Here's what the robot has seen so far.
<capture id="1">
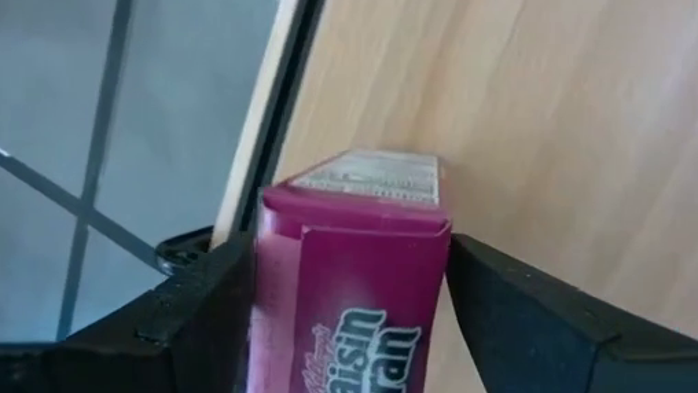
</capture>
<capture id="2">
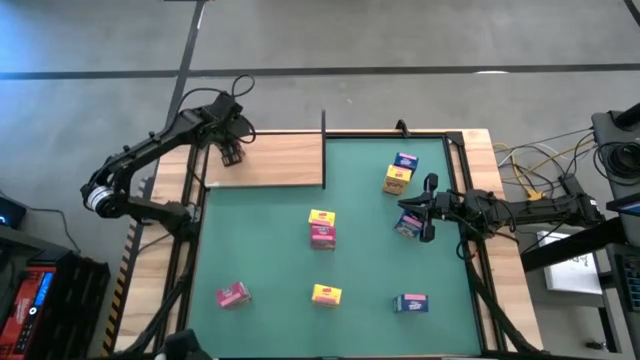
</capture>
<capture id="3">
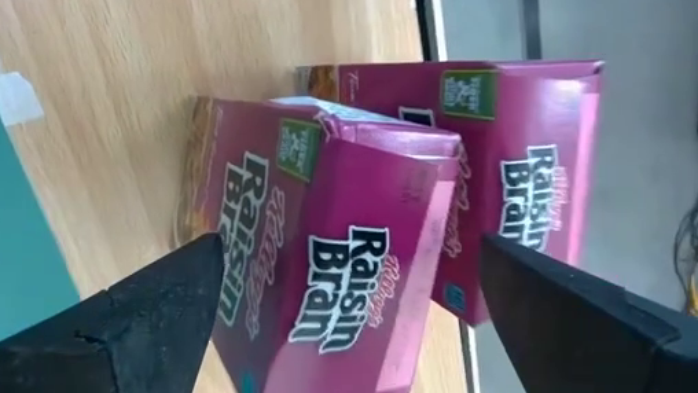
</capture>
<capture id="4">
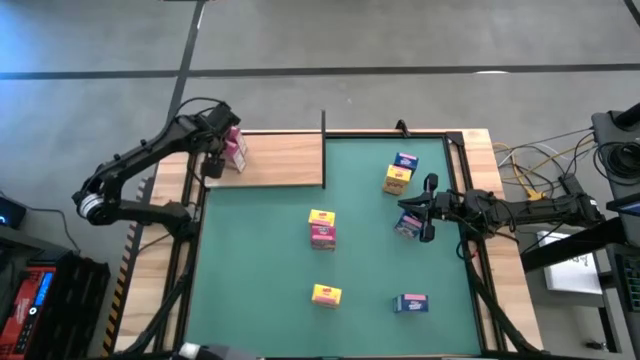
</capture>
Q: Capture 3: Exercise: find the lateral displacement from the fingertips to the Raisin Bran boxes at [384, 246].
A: Right: 6 mm.
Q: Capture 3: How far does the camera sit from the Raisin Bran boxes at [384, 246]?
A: 99 mm.
